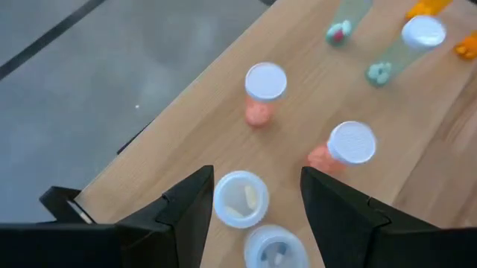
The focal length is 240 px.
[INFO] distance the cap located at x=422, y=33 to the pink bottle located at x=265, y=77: 12cm
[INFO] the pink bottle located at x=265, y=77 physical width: 2cm
